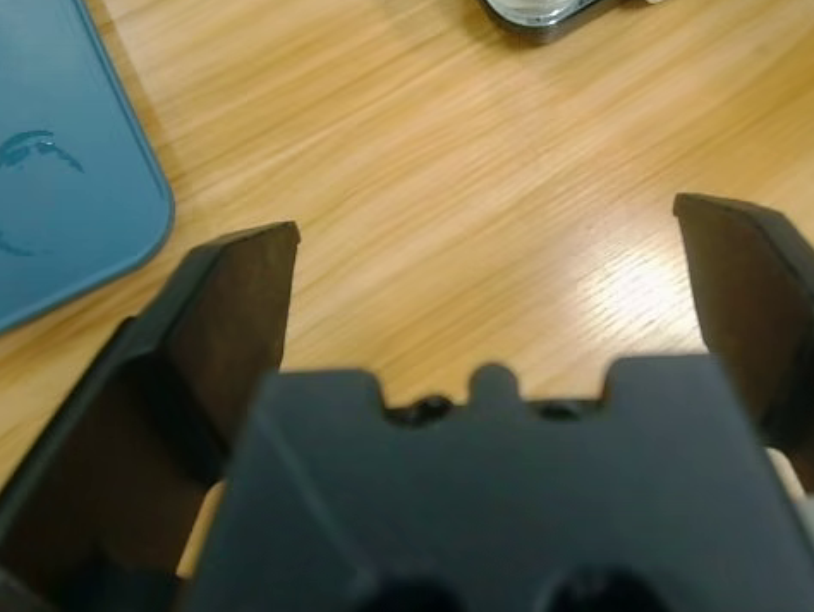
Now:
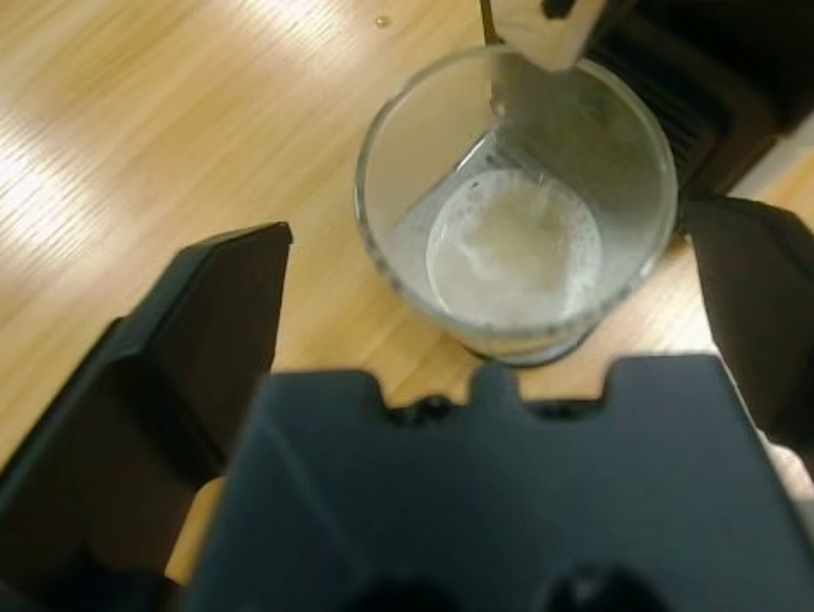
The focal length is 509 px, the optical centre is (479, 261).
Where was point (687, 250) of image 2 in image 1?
[642, 11]
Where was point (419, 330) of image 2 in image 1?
[453, 6]
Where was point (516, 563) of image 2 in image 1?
on the gripper
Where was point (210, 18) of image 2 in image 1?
out of view
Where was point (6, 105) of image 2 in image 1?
out of view
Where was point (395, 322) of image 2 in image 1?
out of view
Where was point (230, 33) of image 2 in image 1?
out of view
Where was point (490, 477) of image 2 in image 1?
on the gripper
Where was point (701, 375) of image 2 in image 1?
on the gripper
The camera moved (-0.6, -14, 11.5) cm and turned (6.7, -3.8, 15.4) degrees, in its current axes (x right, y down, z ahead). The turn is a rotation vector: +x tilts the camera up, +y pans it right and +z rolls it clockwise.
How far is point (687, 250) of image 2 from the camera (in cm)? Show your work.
In image 1: (642, 11)
Lens distortion: small
With the camera's turn undone = (642, 11) rotated by (-6.7, 3.8, -15.4) degrees = (607, 40)
Parallax in y = 40 - 250 = -210 px
Pixels from centre = 40 - 261 = -221 px
Depth = (focal length · move down - pixels from centre · move ahead) / parallax = (509 · (-14) - (-221) · 11.5) / (-210) = (-7126 - (-2541.5)) / (-210) = -4584.5 / (-210) = 21.8 cm
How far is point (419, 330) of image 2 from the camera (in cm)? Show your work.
In image 1: (453, 6)
Lens distortion: small
With the camera's turn undone = (453, 6) rotated by (-6.7, 3.8, -15.4) degrees = (431, 88)
Parallax in y = 88 - 330 = -242 px
Pixels from centre = 88 - 261 = -173 px
Depth = (focal length · move down - pixels from centre · move ahead) / parallax = (509 · (-14) - (-173) · 11.5) / (-242) = (-7126 - (-1989.5)) / (-242) = -5136.5 / (-242) = 21.2 cm
